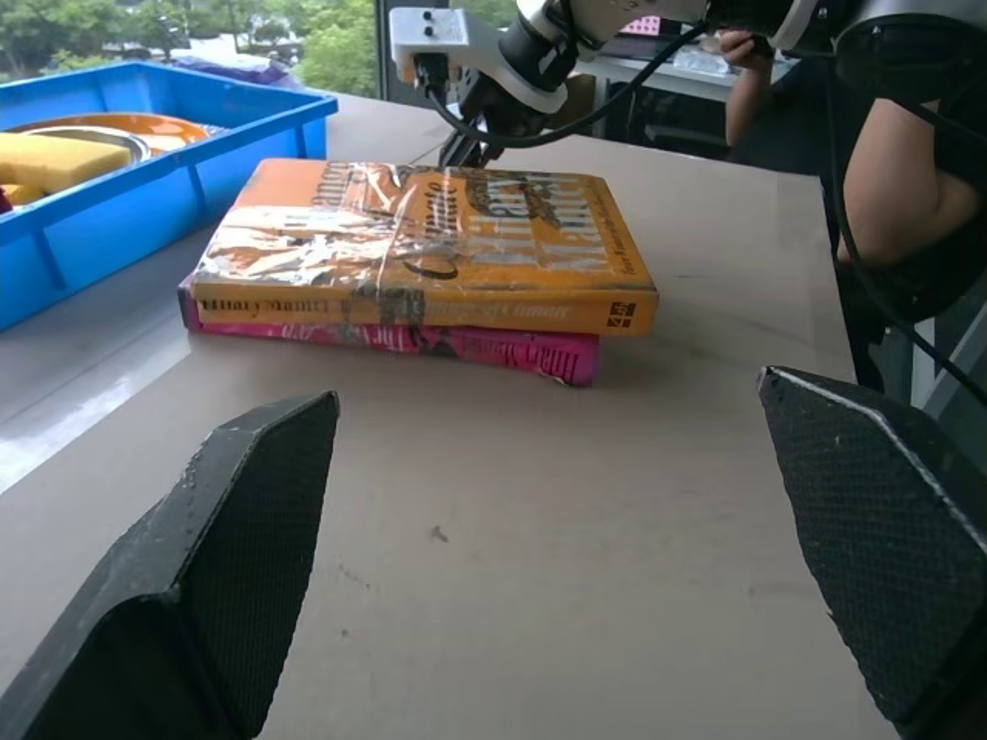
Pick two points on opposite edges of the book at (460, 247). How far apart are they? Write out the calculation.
Actual size ≈ 22.5 cm
Edges: (210, 240), (637, 252)
Size in pixels = √((637 − 210)² + (252 − 240)²) = 427 px
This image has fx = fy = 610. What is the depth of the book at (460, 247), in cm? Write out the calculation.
Depth = focal length × actual size / size in pixels = 610 × 22.5 / 427 = 32.1 cm
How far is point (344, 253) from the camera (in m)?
0.310
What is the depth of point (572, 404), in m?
0.294
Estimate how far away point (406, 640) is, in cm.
19.3
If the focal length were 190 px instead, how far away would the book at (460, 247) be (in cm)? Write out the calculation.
Depth = focal length × actual size / size in pixels = 190 × 22.5 / 427 = 10.0 cm
